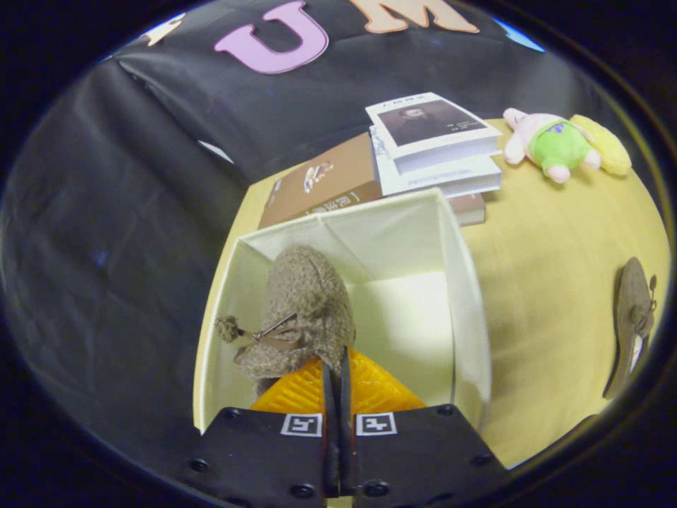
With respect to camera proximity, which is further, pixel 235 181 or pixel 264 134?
pixel 235 181

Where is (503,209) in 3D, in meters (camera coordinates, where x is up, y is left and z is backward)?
(0.081, -0.254, -0.284)

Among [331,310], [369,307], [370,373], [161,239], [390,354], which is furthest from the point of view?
[161,239]

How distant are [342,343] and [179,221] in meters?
0.694

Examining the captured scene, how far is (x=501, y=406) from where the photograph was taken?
153mm

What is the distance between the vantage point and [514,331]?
20.1cm

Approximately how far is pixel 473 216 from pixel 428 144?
0.128 m

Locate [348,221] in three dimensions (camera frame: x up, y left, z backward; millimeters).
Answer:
(29, -7, -178)

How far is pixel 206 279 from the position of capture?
632mm

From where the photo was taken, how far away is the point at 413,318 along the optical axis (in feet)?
0.790

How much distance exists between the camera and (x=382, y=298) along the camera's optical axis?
0.269 meters

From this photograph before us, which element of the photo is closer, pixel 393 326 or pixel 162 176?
pixel 393 326

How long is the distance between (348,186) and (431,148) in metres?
0.139

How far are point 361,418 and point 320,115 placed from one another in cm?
81.3

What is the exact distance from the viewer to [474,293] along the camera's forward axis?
10.4 centimetres

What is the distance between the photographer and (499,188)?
0.838ft

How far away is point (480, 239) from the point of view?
0.927ft
